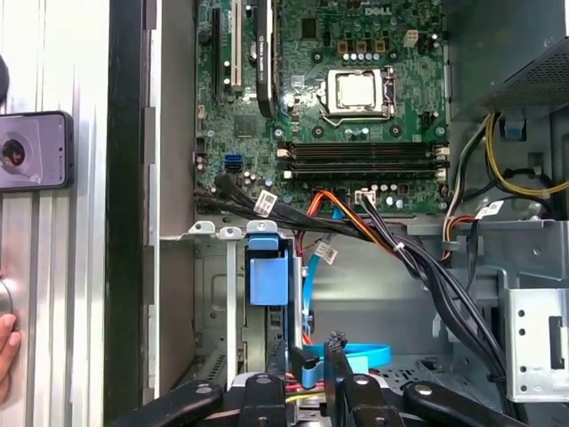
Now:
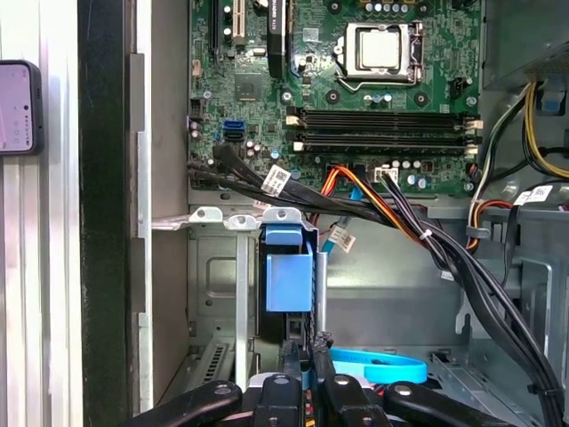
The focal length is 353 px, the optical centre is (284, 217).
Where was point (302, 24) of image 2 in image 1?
[290, 72]
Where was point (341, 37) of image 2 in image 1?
[324, 82]
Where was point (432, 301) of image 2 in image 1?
[417, 311]
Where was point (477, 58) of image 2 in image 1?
[443, 94]
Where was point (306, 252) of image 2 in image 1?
[283, 256]
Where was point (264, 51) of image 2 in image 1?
[256, 96]
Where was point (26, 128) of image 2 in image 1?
[60, 166]
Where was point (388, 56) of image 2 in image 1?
[365, 96]
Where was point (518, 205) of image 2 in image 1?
[478, 219]
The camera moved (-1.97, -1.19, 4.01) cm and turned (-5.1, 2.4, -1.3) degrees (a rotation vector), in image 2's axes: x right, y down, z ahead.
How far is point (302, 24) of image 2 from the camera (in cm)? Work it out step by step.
Match in image 1: (290, 72)
Lens distortion: small
With the camera's turn undone = (290, 72) rotated by (5.1, -2.4, 1.3) degrees = (279, 34)
Disparity in x = 279 - 302 = -23 px
Pixels from centre = 279 - 284 = -5 px
Depth = (focal length × move right - pixels from centre × move ahead) / disparity = (353 × (-1.97) - (-5) × 4.01) / (-23) = (-695.41 - (-20.05)) / (-23) = -675.36 / (-23) = 29.4 cm
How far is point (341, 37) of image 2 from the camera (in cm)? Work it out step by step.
Match in image 1: (324, 82)
Lens distortion: small
With the camera's turn undone = (324, 82) rotated by (5.1, -2.4, 1.3) degrees = (314, 46)
Disparity in x = 314 - 341 = -27 px
Pixels from centre = 314 - 284 = 30 px
Depth = (focal length × move right - pixels from centre × move ahead) / disparity = (353 × (-1.97) - 30 × 4.01) / (-27) = (-695.41 - 120.3) / (-27) = -815.71 / (-27) = 30.2 cm
